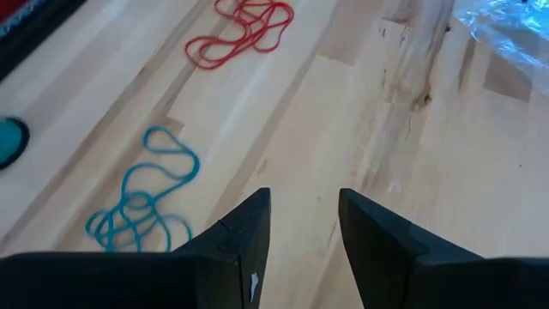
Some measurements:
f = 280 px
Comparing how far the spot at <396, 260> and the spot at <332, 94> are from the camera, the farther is the spot at <332, 94>.
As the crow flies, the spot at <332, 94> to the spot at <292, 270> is 176 mm.
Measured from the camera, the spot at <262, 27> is 334 mm away.
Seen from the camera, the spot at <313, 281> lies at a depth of 220 mm.
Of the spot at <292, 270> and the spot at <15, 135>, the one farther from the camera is the spot at <15, 135>.
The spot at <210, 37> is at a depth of 332 mm.
